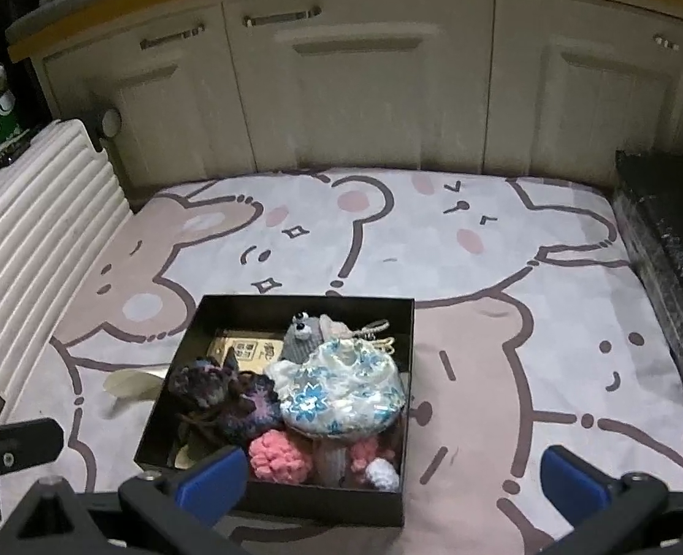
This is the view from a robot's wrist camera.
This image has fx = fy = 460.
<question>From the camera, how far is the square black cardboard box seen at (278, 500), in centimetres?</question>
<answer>About 28.8 cm.</answer>
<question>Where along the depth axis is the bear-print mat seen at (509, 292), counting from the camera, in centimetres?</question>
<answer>45.9 cm, roughly.</answer>
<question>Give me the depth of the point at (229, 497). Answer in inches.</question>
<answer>The camera is 4.3 in from the point at (229, 497).</answer>
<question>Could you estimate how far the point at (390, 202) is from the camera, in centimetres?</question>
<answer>The camera is 60.3 cm from the point at (390, 202).</answer>
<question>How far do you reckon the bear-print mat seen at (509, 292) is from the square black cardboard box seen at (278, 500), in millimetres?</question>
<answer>It comes to 314 mm.</answer>
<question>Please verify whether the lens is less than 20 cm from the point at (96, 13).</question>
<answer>no</answer>
